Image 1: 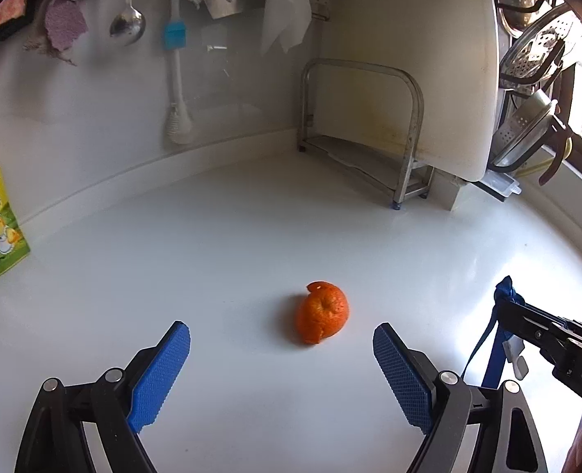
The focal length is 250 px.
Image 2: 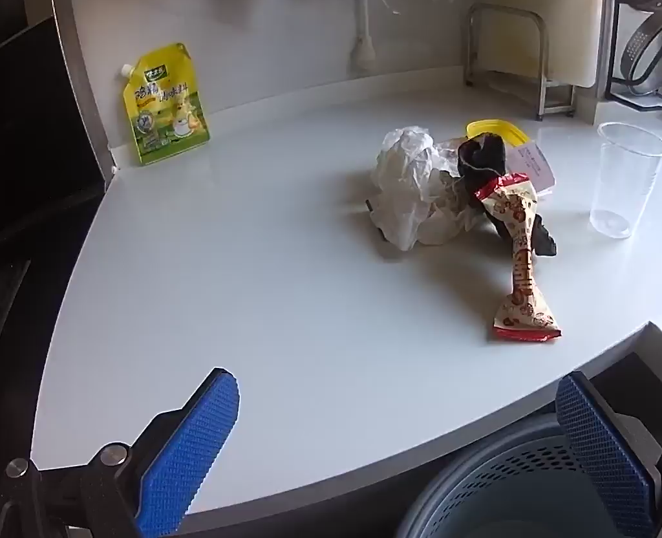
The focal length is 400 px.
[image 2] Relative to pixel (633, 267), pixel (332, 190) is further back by 16 cm.
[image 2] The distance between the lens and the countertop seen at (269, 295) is 32 cm.
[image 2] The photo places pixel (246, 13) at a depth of 53 cm.
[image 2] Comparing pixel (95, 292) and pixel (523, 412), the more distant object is pixel (95, 292).
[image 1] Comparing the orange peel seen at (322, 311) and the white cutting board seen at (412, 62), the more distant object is the white cutting board.
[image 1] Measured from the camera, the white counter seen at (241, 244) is 24 cm away.
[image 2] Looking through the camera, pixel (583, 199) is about 35 cm away.
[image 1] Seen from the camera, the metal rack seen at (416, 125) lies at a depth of 23 cm.
